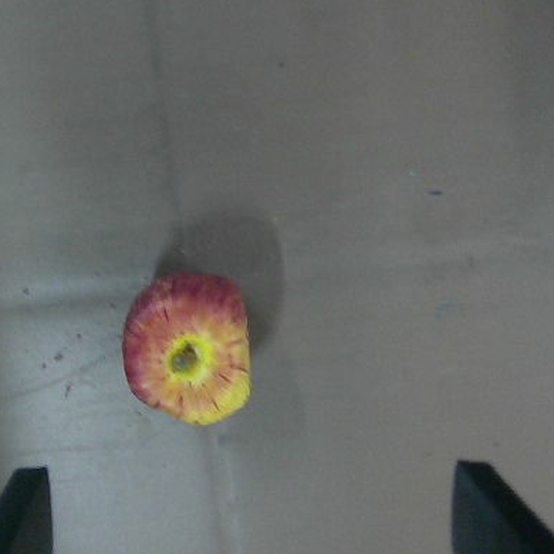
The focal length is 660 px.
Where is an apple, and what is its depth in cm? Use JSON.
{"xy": [185, 331], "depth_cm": 29.3}
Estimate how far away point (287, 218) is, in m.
0.345
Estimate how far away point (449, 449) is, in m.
0.360
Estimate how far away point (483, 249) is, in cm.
34.4
